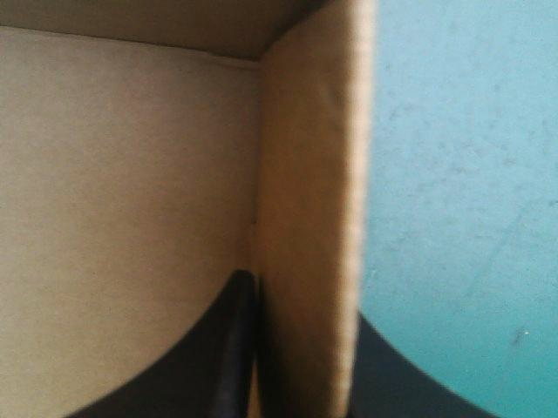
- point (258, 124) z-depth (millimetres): 152
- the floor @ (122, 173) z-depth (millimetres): 151
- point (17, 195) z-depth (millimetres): 150
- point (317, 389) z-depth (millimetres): 73
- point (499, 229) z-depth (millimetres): 171
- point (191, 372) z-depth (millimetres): 72
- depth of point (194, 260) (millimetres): 159
